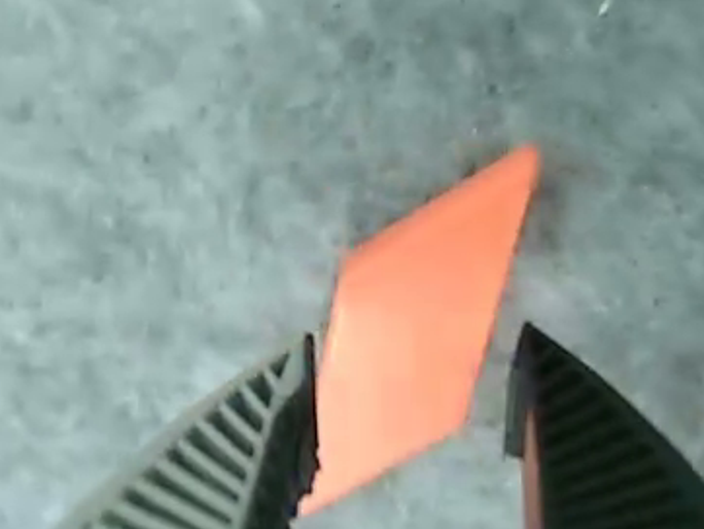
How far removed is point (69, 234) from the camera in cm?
13.8

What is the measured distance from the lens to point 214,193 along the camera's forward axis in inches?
5.29

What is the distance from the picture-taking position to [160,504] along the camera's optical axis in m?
0.09

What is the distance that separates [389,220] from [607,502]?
2.23 inches

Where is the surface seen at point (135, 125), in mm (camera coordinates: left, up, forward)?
(32, 20, 131)

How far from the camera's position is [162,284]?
140 millimetres

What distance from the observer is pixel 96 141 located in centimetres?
13.2

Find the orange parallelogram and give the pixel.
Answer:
(424, 323)

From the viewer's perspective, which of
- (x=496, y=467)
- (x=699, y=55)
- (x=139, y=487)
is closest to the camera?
(x=139, y=487)

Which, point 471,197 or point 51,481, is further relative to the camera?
point 51,481

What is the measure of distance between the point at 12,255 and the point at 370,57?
0.06m

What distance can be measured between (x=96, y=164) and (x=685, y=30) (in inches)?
3.45

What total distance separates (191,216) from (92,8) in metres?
0.03

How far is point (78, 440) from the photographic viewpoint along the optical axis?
151mm

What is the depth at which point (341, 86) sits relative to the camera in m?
0.13

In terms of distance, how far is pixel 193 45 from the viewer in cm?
12.7

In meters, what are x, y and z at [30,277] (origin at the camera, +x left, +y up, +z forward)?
(0.050, -0.002, 0.141)

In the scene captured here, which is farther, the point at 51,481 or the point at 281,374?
the point at 51,481
